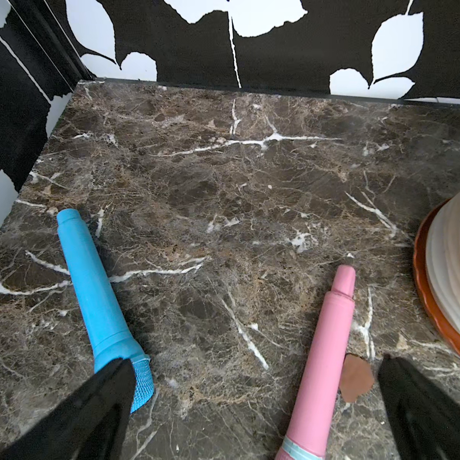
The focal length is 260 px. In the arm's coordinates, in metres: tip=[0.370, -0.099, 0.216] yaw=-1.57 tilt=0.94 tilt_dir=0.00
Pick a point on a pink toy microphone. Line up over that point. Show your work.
Pink toy microphone: pixel (305, 441)
Spot straight below the gripper: (256, 366)
Gap right in the image ~ 0.041 m
Gap up in the image ~ -0.053 m
Image right, in the arm's axes = (cos(yaw), sin(yaw)) = (cos(-1.57), sin(-1.57)) = (0.001, -1.000)
Image up, in the arm's axes = (-sin(yaw), cos(yaw)) = (1.000, 0.001)
Move = gap right * image right + gap up * image up = 0.041 * (0.001, -1.000) + (-0.053) * (1.000, 0.001) = (-0.053, -0.041) m
Goal = tip + move = (0.370, -0.099) + (-0.053, -0.041) = (0.317, -0.140) m
Length of the move = sqrt((-0.053)**2 + (-0.041)**2) = 0.067 m
Already lined up (within 0.02 m)? 0.067 >= 0.02, so no
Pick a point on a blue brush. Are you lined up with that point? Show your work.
Blue brush: pixel (113, 342)
Spot straight below the gripper: (256, 366)
Gap right in the image ~ -0.137 m
Gap up in the image ~ 0.019 m
Image right, in the arm's axes = (cos(yaw), sin(yaw)) = (cos(-1.57), sin(-1.57)) = (0.001, -1.000)
Image up, in the arm's axes = (-sin(yaw), cos(yaw)) = (1.000, 0.001)
Move = gap right * image right + gap up * image up = -0.137 * (0.001, -1.000) + 0.019 * (1.000, 0.001) = (0.019, 0.137) m
Goal = tip + move = (0.370, -0.099) + (0.019, 0.137) = (0.389, 0.038) m
Length of the move = sqrt(0.019**2 + 0.137**2) = 0.138 m
Lined up (within 0.02 m)? 0.138 >= 0.02, so no
